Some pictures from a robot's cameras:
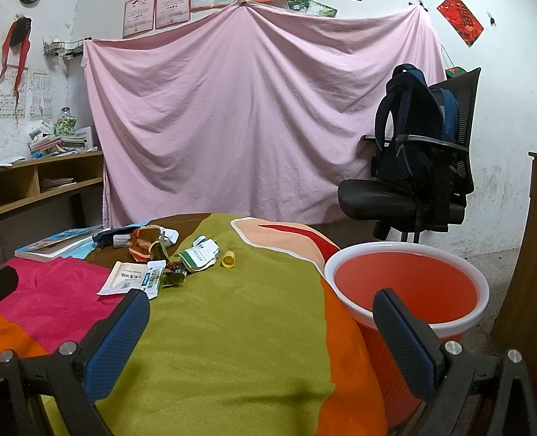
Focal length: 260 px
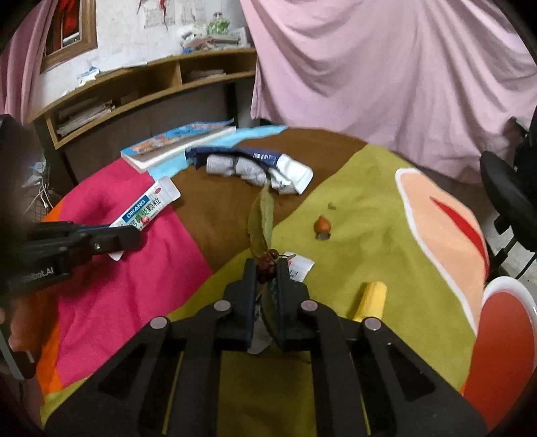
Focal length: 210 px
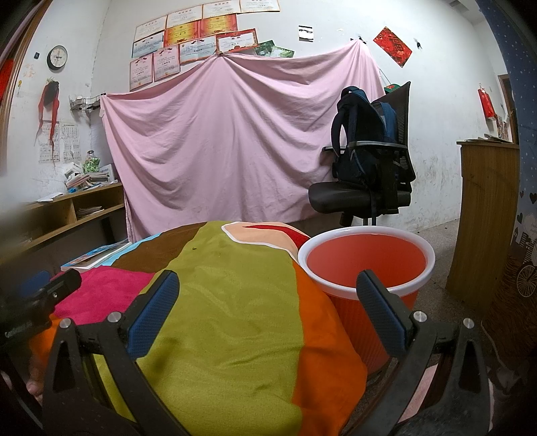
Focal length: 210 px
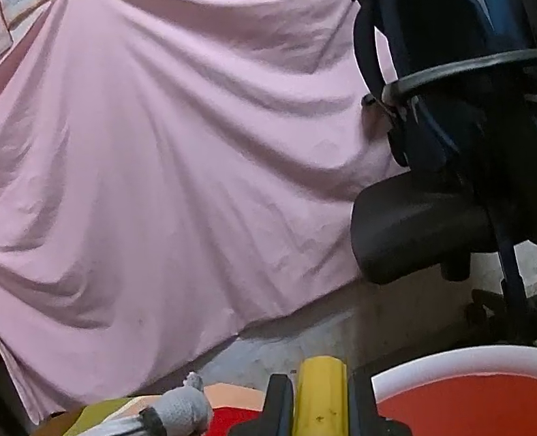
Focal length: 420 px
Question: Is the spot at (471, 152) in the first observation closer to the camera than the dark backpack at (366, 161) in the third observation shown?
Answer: nope

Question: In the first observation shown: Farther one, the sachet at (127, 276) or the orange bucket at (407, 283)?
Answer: orange bucket

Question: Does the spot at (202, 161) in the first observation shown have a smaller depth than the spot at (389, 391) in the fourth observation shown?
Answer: nope

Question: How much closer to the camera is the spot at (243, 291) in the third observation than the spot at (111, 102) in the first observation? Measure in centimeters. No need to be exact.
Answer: 78

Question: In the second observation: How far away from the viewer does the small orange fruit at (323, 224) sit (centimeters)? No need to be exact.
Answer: 16

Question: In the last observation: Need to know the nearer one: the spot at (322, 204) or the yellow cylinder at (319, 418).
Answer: yellow cylinder at (319, 418)

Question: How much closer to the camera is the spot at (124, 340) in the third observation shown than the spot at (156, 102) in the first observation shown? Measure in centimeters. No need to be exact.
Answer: 102

